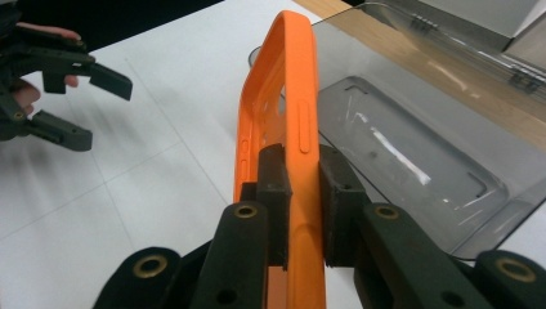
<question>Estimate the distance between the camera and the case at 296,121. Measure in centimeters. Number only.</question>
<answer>9.7</answer>
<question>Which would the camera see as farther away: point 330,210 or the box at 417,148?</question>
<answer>box at 417,148</answer>
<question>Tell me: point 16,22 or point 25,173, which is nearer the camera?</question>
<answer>point 16,22</answer>
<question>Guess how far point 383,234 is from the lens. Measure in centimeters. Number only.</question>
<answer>6.2</answer>
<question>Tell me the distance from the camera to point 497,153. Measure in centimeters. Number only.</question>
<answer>29.5</answer>
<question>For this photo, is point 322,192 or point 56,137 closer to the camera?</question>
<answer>point 322,192</answer>
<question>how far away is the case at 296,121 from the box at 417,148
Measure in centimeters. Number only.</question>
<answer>25.5</answer>
